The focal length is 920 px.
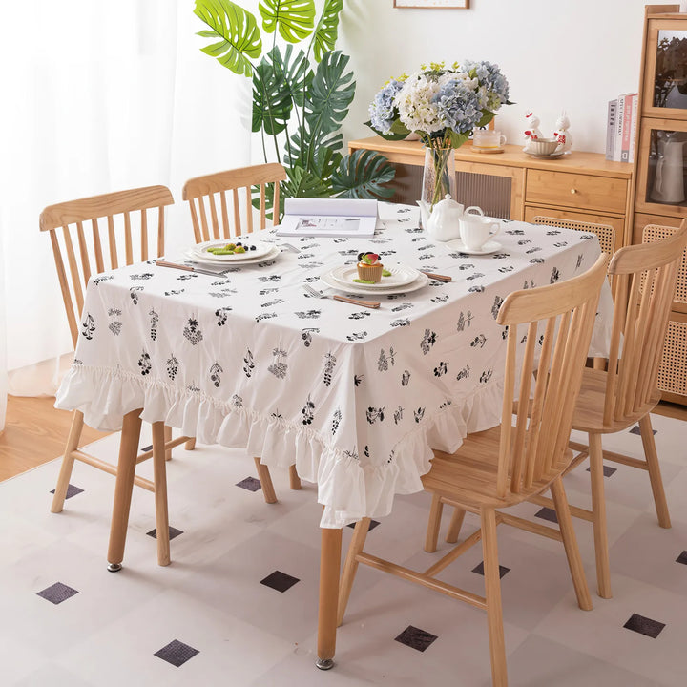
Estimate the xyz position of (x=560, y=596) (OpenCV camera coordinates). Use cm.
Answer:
(56, 65, 237)

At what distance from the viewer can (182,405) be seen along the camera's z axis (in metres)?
2.17

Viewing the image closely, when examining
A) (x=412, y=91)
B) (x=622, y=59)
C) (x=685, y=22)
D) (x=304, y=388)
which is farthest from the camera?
(x=622, y=59)

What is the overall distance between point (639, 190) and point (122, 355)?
81.4 inches

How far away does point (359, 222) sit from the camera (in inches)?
108

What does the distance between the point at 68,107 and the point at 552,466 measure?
2.50m

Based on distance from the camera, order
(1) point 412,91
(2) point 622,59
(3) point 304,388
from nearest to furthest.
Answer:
(3) point 304,388
(1) point 412,91
(2) point 622,59

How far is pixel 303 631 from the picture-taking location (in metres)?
2.23

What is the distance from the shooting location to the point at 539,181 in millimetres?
3658

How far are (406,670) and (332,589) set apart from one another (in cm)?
27

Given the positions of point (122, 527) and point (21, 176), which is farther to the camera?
point (21, 176)

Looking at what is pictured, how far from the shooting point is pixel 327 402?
6.17 feet

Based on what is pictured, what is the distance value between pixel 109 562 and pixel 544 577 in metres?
1.17

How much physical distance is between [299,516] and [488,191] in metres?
1.74

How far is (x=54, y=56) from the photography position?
353 centimetres

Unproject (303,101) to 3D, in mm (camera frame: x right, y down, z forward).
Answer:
(-188, -1148, 4367)

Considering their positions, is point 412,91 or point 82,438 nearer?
point 412,91

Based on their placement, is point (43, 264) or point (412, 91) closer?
point (412, 91)

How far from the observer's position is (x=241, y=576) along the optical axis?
2459 mm

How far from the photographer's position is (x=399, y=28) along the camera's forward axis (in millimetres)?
4324

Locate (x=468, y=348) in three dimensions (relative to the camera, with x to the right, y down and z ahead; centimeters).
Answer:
(29, 1, 212)

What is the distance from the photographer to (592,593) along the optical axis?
2.38 metres

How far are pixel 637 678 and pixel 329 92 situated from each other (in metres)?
3.14
